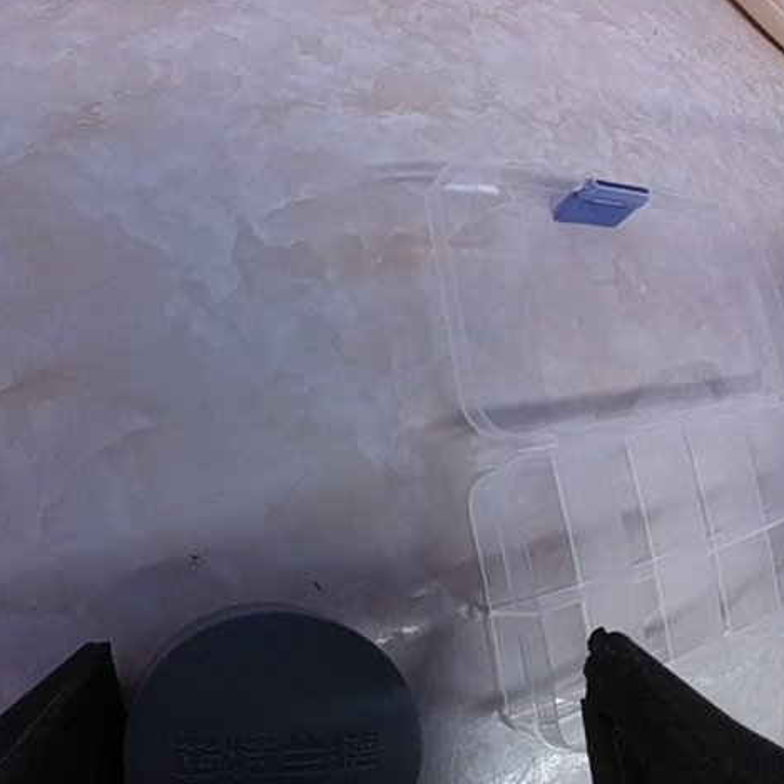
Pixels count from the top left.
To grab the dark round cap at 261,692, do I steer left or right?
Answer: My answer: left.
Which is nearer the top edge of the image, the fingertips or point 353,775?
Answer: The fingertips are nearer the top of the image than point 353,775.
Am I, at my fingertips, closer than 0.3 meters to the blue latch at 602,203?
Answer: Yes
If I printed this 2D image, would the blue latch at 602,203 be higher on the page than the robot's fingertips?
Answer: Yes.
